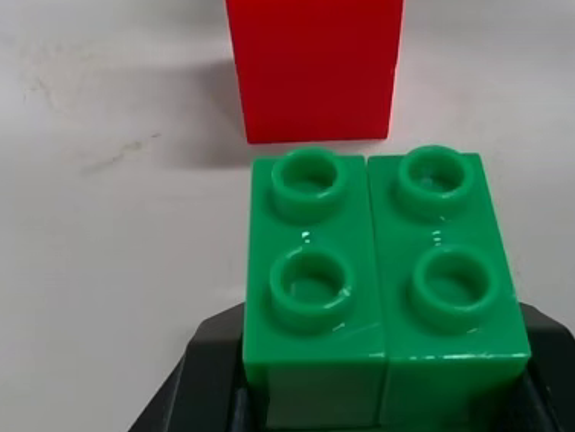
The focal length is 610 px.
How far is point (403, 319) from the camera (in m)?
0.07
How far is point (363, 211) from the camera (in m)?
0.08
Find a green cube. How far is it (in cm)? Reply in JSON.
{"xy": [313, 318], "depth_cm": 7.0}
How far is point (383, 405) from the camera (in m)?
0.08
